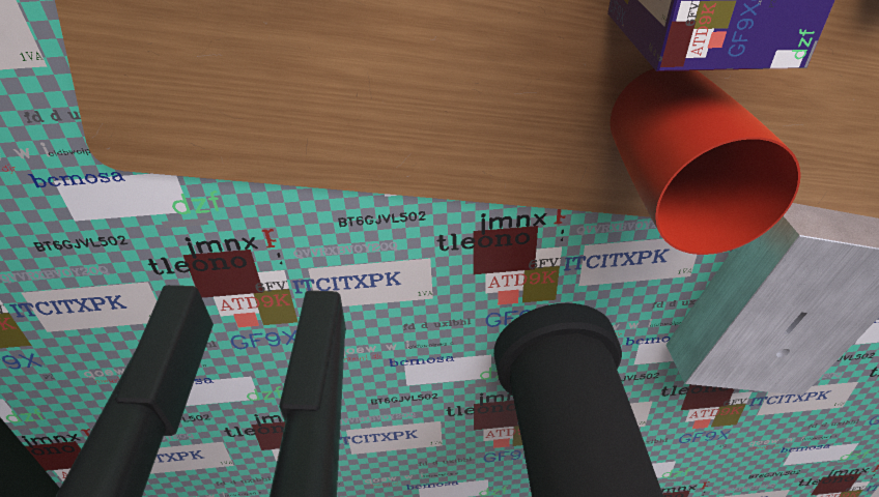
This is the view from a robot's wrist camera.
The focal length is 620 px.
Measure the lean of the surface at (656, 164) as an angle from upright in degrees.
1°
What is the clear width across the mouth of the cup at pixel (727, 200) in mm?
61 mm
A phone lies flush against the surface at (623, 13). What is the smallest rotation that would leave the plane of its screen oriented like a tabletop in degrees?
90°
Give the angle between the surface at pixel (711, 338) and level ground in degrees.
89°
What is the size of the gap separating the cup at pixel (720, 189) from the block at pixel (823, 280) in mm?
73 mm
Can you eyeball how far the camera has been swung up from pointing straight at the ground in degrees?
40°
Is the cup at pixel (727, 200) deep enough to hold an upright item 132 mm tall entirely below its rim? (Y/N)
N
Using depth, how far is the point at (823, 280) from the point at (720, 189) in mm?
121 mm
